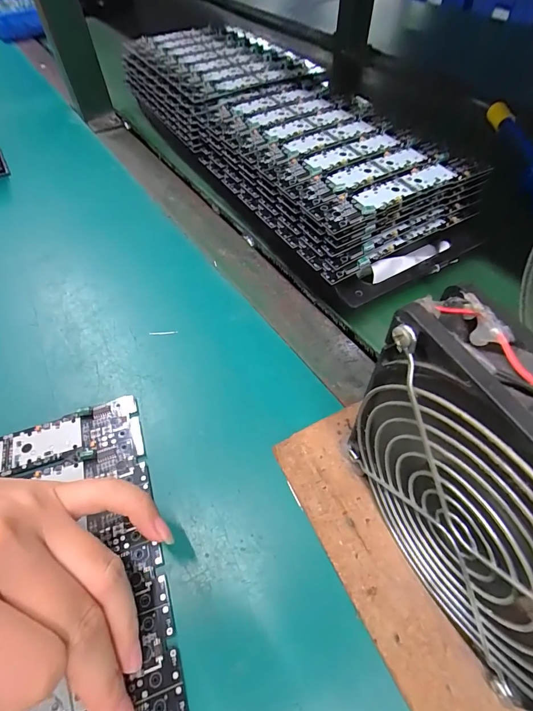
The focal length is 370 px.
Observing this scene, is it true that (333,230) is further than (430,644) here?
Yes

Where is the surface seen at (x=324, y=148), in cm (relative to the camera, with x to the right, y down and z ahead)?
(4.6, -16.5, 29.3)

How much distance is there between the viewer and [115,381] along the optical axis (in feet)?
0.81

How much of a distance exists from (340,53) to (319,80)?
1.222 feet

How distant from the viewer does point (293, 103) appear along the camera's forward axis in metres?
0.35

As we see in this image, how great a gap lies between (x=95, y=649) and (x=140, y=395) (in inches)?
5.33

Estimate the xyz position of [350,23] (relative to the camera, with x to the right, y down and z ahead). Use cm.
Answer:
(13.8, -54.3, 60.3)

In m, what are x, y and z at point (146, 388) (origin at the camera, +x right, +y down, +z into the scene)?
(-0.079, 0.022, 0.243)

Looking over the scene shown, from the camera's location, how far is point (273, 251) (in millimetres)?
332

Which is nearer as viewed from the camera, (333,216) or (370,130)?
(333,216)

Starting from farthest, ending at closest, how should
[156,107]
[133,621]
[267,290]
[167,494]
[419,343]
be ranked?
[156,107]
[267,290]
[167,494]
[133,621]
[419,343]

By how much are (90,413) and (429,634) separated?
0.21 meters

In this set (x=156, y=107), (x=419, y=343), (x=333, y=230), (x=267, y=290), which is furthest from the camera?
(x=156, y=107)

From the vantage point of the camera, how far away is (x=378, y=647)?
0.526 feet

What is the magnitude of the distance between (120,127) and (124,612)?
0.53 metres

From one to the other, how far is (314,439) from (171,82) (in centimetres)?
39.1

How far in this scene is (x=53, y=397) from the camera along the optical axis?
23.5 cm

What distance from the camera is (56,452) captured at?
21.3 centimetres

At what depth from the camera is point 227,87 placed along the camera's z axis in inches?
14.11

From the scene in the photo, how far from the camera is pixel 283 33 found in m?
0.72

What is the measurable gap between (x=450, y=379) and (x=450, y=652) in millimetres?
135

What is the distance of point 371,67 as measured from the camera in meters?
0.64

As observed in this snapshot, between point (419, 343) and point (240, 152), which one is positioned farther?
point (240, 152)
